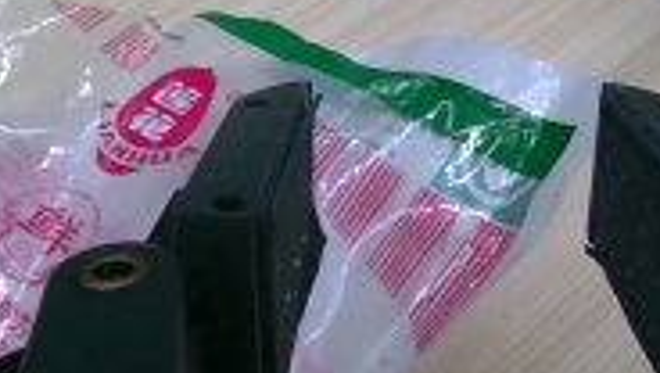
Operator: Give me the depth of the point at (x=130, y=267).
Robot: Roughly 2.9 in.
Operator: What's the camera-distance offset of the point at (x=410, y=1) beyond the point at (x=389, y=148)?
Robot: 3.6 in behind.
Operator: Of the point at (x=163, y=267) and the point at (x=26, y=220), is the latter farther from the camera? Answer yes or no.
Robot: yes
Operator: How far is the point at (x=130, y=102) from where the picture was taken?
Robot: The depth is 6.5 in.
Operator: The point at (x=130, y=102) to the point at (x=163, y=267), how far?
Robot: I'd say 3.8 in.
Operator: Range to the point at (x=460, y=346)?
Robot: The depth is 7.1 in.
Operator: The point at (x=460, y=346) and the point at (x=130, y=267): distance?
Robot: I'd say 4.8 in.
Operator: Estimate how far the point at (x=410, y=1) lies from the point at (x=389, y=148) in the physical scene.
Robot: About 4.2 in, straight-line.
